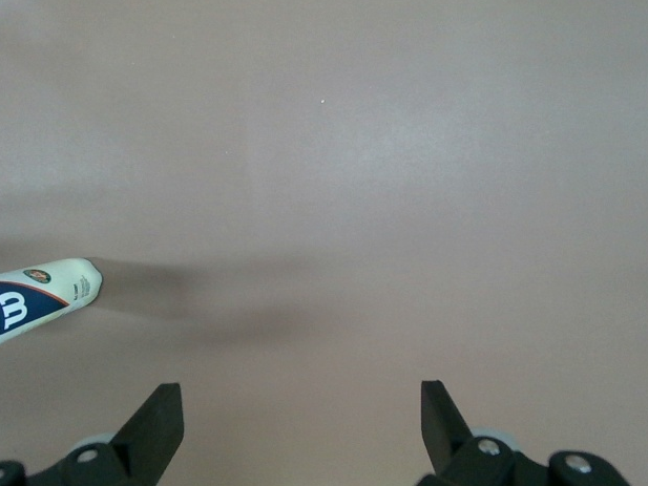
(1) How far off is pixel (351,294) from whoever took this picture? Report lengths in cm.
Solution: 60.1 centimetres
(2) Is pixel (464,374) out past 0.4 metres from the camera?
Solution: Yes
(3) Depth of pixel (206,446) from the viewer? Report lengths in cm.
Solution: 63.1 centimetres
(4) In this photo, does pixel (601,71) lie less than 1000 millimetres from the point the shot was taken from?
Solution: Yes
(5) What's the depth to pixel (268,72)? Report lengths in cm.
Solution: 56.9 centimetres
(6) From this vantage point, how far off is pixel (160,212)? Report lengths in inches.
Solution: 23.3 inches
